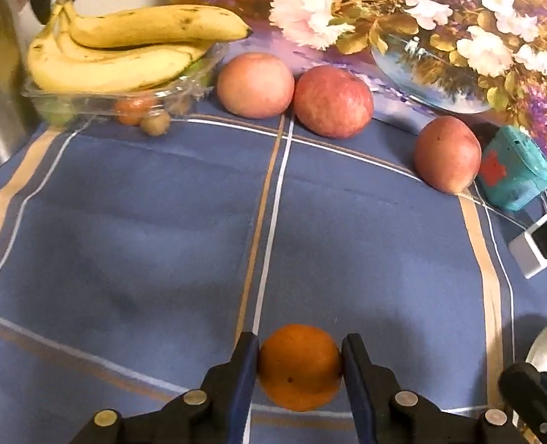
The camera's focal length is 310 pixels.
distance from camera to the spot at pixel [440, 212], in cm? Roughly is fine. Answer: Approx. 27 cm.
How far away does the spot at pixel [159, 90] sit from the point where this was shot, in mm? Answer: Approx. 210 mm.
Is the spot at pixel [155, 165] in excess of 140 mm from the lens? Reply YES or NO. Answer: YES.
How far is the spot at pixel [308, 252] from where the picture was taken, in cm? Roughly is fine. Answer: Approx. 21 cm.
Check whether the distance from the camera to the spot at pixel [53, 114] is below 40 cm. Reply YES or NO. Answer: YES.
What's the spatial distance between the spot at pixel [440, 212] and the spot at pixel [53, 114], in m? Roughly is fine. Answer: Approx. 0.39 m.
